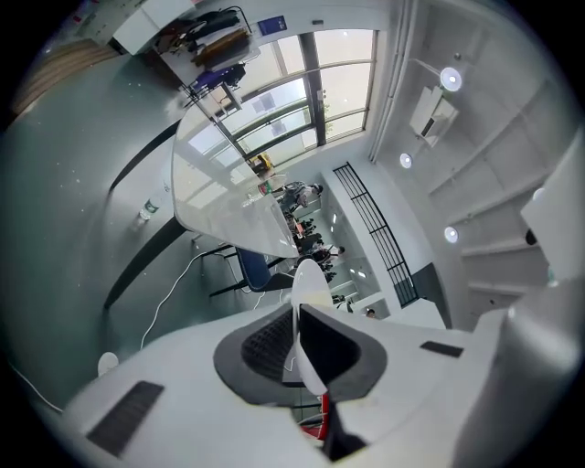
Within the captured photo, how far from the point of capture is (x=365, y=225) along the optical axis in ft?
15.82

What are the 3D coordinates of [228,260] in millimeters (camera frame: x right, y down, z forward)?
(-708, 297, 1376)

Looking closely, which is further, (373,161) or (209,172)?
(373,161)

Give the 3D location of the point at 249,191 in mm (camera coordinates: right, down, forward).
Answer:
(-229, -213, 664)

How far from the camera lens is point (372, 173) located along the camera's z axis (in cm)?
512.6

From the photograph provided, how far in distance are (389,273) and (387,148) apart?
5164 millimetres

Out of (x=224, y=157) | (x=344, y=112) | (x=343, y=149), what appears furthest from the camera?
(x=343, y=149)

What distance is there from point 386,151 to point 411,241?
3.96m

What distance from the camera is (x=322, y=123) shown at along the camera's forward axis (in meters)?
3.63

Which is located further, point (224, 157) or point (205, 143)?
point (224, 157)

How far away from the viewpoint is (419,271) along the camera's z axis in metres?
4.03

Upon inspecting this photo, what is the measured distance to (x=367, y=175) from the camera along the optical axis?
16.911ft

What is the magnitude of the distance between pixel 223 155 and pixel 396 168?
21.669ft

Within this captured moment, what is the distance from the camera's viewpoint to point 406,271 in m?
4.19

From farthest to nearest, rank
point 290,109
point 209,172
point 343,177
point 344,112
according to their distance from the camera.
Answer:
point 343,177 > point 344,112 > point 290,109 > point 209,172

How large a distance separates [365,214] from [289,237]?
4.74 m

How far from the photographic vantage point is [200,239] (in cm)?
111.7

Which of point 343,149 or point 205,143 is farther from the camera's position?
point 343,149

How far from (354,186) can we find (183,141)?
5.90m

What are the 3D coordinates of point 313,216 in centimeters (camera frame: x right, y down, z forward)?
(104.2, -90.8, 717.7)

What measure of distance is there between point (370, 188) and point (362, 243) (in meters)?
2.30

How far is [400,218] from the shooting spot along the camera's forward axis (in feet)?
14.92

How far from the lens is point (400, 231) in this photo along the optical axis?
4474 millimetres
